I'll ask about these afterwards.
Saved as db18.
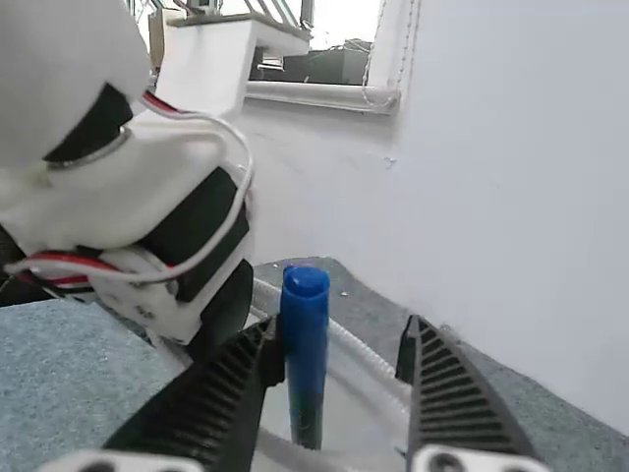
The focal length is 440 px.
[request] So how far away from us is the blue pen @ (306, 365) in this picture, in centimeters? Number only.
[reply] 12.8
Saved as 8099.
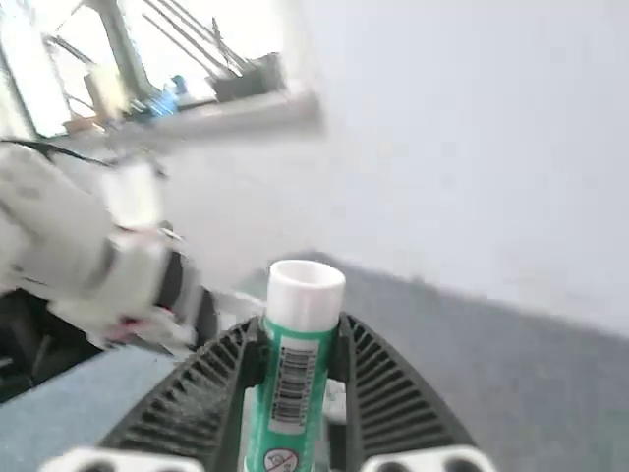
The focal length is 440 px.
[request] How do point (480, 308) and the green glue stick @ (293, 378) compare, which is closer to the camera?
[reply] green glue stick @ (293, 378)
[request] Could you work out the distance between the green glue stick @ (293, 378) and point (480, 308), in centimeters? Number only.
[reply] 46.2
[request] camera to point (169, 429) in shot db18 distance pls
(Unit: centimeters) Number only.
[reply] 8.1
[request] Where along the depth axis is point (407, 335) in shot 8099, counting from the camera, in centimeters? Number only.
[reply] 51.5
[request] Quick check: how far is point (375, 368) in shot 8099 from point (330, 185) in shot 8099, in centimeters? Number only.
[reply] 62.4
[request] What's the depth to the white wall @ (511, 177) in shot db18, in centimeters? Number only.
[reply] 46.6
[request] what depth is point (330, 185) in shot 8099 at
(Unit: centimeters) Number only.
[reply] 71.6
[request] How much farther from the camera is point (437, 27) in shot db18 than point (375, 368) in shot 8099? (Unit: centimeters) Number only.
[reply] 42.3
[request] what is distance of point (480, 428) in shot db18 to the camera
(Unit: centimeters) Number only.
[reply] 8.3
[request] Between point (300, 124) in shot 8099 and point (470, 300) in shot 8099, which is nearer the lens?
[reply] point (470, 300) in shot 8099
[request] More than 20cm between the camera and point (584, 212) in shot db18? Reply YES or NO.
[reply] YES
